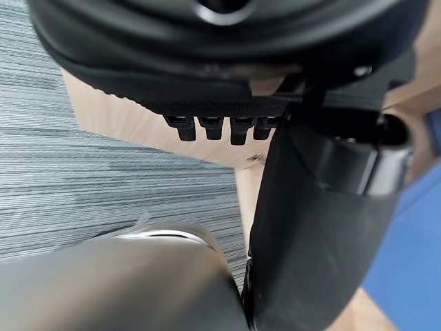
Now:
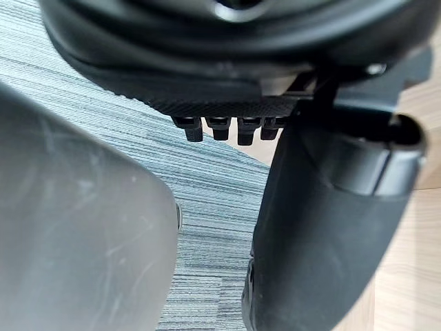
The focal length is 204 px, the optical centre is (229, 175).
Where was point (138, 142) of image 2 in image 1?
[104, 176]
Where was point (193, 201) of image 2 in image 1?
[173, 215]
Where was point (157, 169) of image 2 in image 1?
[130, 196]
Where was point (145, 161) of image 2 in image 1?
[115, 192]
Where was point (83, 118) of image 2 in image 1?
[39, 167]
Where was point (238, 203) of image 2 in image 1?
[213, 205]
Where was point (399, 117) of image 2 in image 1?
on the gripper
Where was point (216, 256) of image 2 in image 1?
hidden
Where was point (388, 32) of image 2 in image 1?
on the gripper
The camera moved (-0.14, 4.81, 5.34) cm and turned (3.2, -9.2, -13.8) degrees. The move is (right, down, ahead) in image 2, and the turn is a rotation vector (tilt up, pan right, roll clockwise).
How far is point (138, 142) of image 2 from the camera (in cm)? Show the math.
In image 1: (104, 176)
Lens distortion: small
With the camera's turn undone = (104, 176) rotated by (-3.2, 9.2, 13.8) degrees = (147, 163)
Shift in y = 163 − 142 = 21 px
Pixels from centre = 163 − 175 = -12 px
Depth = (focal length × move down − pixels from centre × move ahead) / shift = (204 × 4.81 − (-12) × 5.34) / 21 = (981.24 − (-64.08)) / 21 = 1045.32 / 21 = 49.8 cm
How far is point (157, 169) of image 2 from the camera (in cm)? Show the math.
In image 1: (130, 196)
Lens distortion: small
With the camera's turn undone = (130, 196) rotated by (-3.2, 9.2, 13.8) degrees = (164, 187)
Shift in y = 187 − 169 = 18 px
Pixels from centre = 187 − 175 = 12 px
Depth = (focal length × move down − pixels from centre × move ahead) / shift = (204 × 4.81 − 12 × 5.34) / 18 = (981.24 − 64.08) / 18 = 917.16 / 18 = 51.0 cm
